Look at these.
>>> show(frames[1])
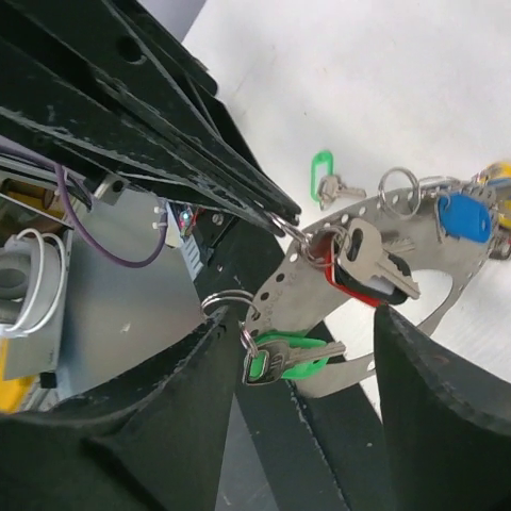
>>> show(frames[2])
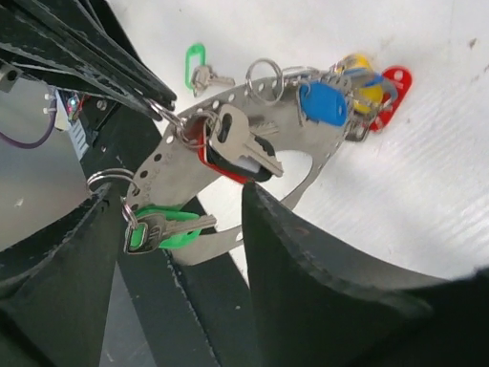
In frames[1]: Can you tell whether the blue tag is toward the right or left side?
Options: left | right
right
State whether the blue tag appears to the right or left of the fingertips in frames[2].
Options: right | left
right
